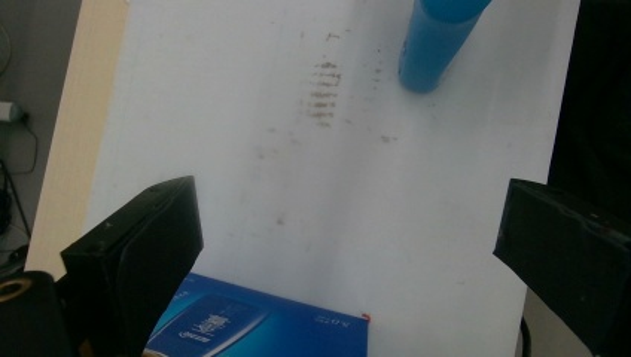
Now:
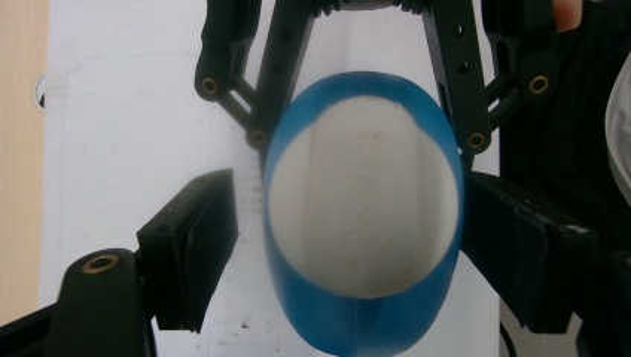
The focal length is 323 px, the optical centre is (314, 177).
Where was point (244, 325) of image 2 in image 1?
[280, 221]
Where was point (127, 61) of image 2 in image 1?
out of view
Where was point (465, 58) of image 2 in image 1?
moved
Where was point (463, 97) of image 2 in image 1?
moved
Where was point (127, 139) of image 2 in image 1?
[201, 33]
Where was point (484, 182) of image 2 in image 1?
on the gripper
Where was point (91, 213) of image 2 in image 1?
[156, 97]
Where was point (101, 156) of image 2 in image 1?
[175, 46]
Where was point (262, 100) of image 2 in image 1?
moved
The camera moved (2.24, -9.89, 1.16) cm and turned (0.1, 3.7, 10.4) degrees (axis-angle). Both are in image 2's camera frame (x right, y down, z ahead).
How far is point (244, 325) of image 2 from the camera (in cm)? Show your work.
Same point in image 1: (280, 221)
Lens distortion: small
Without the rotation = (280, 221) rotated by (-0.1, -3.7, -10.4) degrees = (268, 229)
Disparity in y = 229 - 325 = -96 px
Pixels from centre = 229 - 177 = 52 px
Depth = (focal length * move down - pixels from centre * move ahead) / disparity = (323 * (-9.89) - 52 * 1.16) / (-96) = (-3194.47 - 60.32) / (-96) = -3254.79 / (-96) = 33.9 cm
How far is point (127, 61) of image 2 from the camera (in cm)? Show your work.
Same point in image 1: out of view, so can't triangulate
Depth: about 36.3 cm
